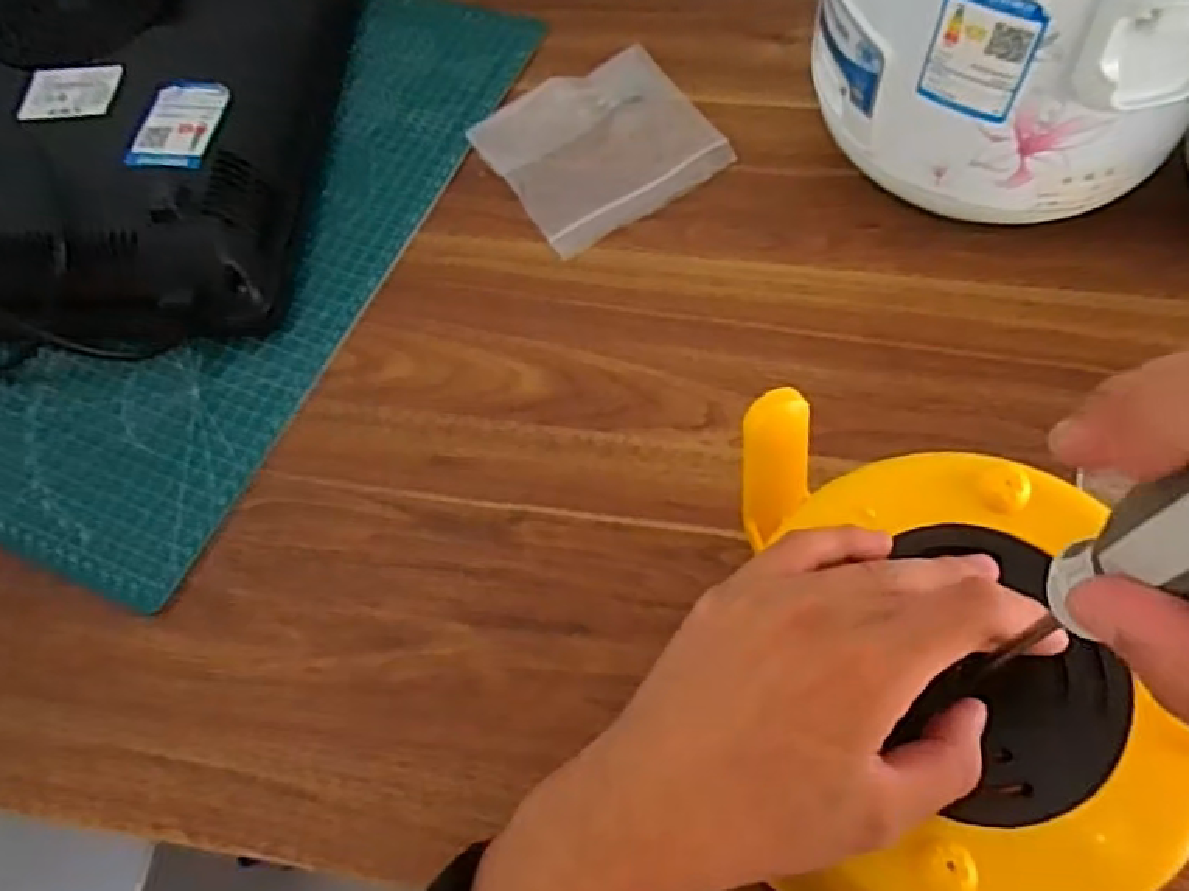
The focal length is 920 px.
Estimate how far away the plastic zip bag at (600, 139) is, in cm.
56.5
